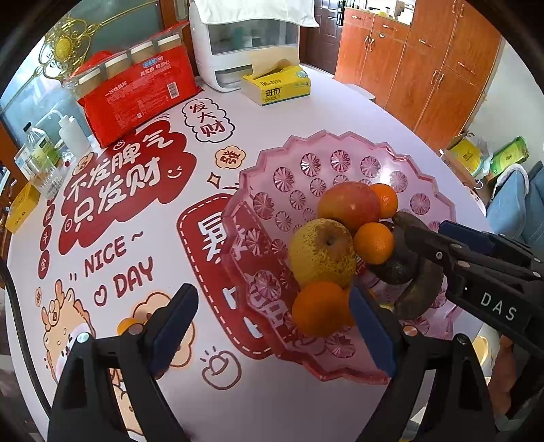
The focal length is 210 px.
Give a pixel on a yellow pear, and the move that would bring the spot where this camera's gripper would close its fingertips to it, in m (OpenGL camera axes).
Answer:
(323, 253), offset (0.044, 0.016, -0.038)

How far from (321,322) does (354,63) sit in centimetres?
220.8

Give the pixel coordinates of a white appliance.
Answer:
(245, 44)

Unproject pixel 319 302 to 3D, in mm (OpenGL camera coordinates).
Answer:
(36, -52, -144)

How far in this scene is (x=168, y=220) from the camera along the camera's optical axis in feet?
0.867

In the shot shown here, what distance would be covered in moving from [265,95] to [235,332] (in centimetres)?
42.7

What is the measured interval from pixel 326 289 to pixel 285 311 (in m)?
0.042

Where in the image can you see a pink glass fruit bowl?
(340, 149)

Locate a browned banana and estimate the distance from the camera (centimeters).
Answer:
[418, 292], 16.1 centimeters

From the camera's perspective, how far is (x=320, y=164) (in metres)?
0.251

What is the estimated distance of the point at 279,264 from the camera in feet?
0.682

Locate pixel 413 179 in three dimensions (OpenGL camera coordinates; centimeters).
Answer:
(19.2, 6.9, -22.8)

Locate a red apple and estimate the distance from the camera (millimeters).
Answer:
(350, 205), 200 millimeters

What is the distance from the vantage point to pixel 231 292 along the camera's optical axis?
8.67 inches

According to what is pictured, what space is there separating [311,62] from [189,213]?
3294 millimetres

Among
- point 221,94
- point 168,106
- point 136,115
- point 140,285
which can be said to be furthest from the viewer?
point 221,94

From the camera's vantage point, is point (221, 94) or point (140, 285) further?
point (221, 94)

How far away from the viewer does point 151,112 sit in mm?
382

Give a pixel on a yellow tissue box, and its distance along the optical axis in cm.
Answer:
(277, 85), 36.4 cm

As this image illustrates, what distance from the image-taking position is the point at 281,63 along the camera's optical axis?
14.04 inches

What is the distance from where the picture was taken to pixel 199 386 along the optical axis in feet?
0.552

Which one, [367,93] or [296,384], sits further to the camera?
[367,93]

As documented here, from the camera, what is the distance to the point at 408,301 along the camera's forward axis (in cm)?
16.2
